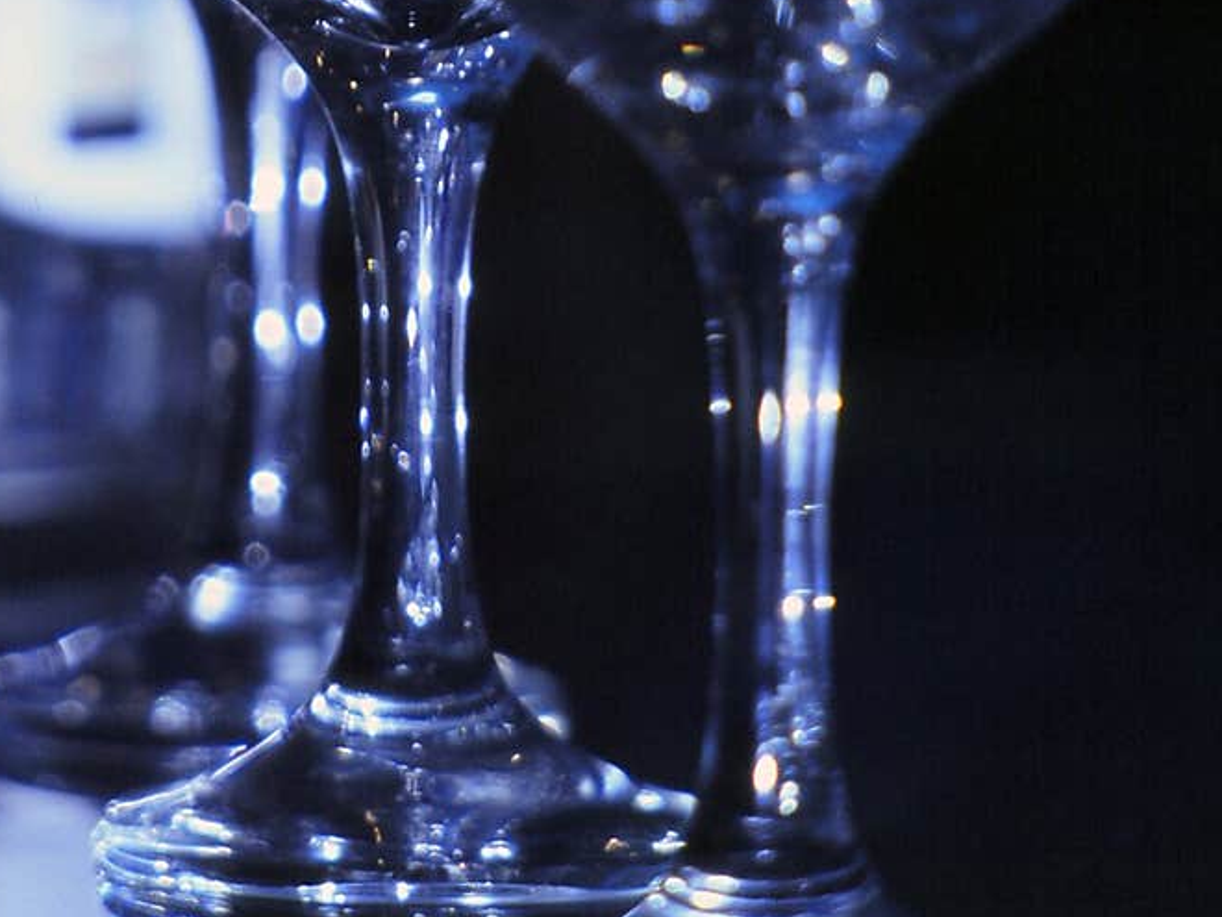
1. Along its longest axis, how long is the glass stem at <771, 549>? (Unit: inches)
2.1in
2. Need depth of the glass stem at <771, 549> from the camera. (Unit: inches)
19.6in
